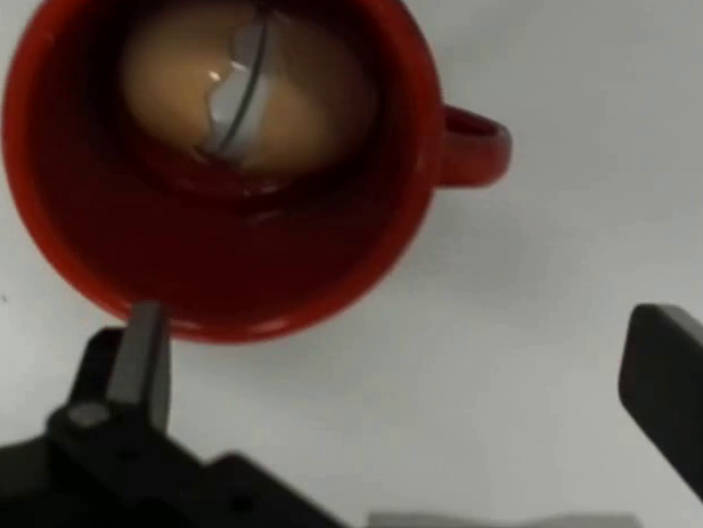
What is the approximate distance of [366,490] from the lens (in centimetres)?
31.2

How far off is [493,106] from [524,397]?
0.337 ft

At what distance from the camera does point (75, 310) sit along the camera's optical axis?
10.87 inches

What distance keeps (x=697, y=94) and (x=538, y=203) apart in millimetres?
54

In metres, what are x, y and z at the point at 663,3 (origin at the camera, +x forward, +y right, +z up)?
(0.248, 0.087, 0.073)

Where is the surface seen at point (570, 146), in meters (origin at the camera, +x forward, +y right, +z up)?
(0.263, 0.065, 0.036)

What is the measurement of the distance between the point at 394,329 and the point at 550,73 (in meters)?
0.094

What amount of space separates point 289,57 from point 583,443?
0.177 metres

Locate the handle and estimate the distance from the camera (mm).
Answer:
(475, 152), 196 mm

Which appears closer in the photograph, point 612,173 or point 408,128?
point 408,128

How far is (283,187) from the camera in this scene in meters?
0.236

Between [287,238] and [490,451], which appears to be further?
[490,451]

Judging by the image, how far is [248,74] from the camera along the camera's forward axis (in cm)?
21.0

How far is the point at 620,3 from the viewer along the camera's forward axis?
247 millimetres

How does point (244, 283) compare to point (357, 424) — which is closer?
point (244, 283)

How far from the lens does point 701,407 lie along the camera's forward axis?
14.7 cm

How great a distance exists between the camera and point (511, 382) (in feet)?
0.969

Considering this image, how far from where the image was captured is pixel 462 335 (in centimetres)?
28.7
